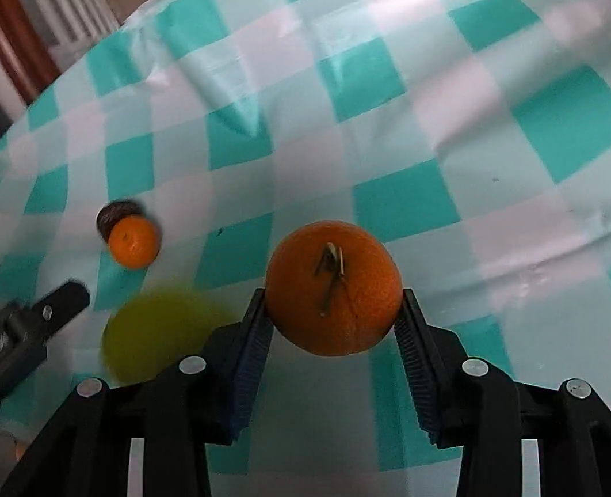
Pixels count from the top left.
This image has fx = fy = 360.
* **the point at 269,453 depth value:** 13.3cm
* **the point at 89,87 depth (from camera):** 28.1cm
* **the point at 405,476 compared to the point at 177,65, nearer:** the point at 405,476
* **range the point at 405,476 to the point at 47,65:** 138.6cm
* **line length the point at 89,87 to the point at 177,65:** 10.6cm
